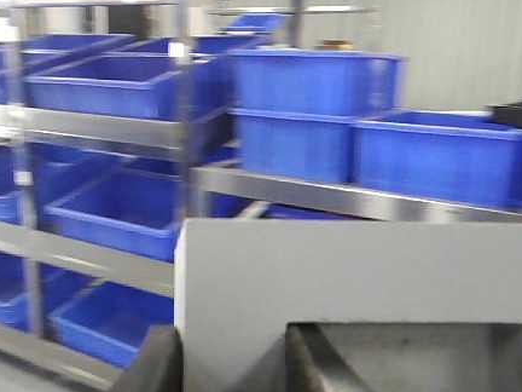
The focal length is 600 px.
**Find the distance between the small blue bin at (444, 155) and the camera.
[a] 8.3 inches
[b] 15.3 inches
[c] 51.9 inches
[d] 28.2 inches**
[c] 51.9 inches

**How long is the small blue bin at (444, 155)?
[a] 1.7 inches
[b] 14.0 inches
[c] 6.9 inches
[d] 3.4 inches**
[b] 14.0 inches

